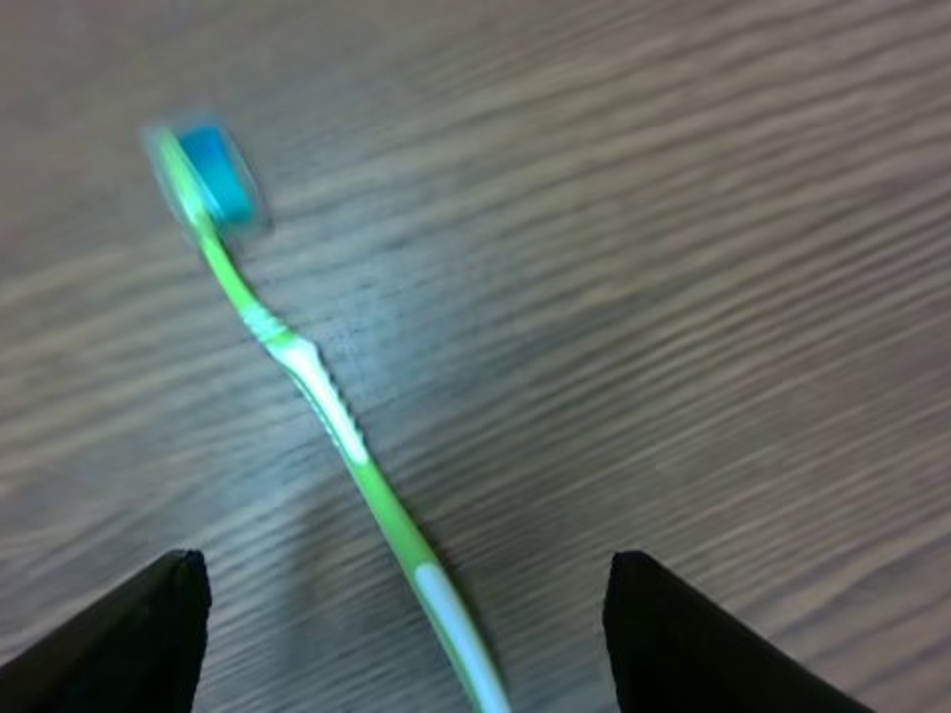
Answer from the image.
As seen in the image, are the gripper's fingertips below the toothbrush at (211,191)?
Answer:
Yes.
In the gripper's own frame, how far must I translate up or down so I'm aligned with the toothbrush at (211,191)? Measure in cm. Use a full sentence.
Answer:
For the arm to point straight at the toothbrush at (211,191), its up/down shift in the end effector's frame is 3.9 cm up.
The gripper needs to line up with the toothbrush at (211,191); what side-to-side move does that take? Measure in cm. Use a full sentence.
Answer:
Taken left-right from the claw, the toothbrush at (211,191) is located 5.1 cm left.
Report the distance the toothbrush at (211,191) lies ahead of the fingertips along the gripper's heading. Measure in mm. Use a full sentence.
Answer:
To be level with the toothbrush at (211,191), the gripper must still advance 107 mm.
